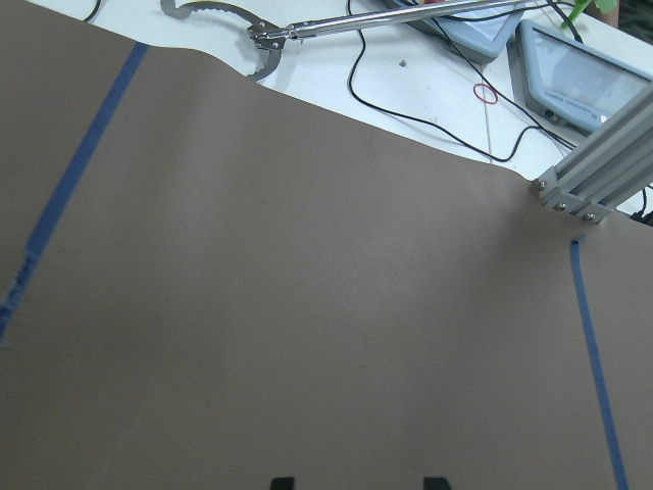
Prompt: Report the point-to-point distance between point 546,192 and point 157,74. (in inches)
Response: 13.7 in

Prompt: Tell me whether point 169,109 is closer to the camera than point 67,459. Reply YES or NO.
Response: NO

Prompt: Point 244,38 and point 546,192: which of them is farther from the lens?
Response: point 244,38

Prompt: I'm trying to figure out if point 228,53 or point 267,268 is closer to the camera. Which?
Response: point 267,268

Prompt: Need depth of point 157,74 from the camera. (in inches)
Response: 14.4 in

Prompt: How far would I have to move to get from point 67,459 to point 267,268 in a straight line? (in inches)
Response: 5.9 in

